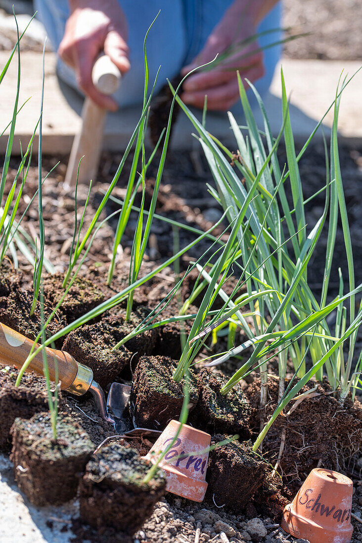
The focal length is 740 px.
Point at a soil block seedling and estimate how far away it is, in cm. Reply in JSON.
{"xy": [103, 343], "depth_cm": 52.6}
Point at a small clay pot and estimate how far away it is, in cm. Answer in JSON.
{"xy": [184, 460], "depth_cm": 46.9}
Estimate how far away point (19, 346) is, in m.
0.478
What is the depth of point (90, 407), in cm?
51.1
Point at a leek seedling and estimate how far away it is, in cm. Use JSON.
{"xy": [41, 213], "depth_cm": 48.3}
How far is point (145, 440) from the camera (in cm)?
50.3
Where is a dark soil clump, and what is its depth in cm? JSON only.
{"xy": [48, 458], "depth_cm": 41.5}
